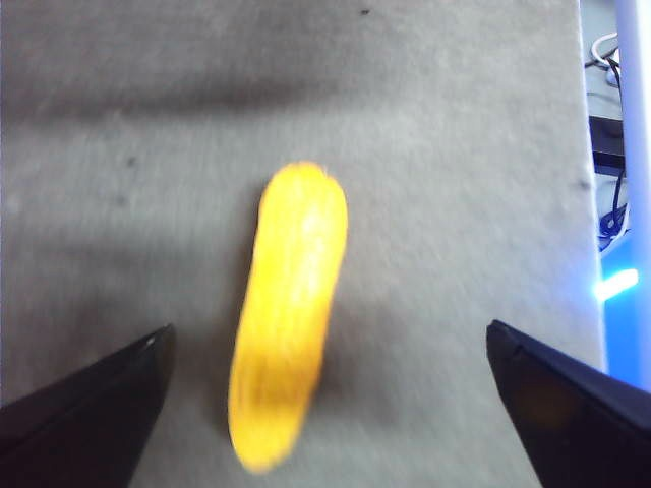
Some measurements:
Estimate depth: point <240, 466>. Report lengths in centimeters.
22.4 cm

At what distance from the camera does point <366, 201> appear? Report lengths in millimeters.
255 mm

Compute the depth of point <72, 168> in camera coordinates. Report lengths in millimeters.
272 mm

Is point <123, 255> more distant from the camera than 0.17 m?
Yes

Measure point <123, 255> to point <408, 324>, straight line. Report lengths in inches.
6.3 in

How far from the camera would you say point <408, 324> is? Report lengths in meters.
0.236 m

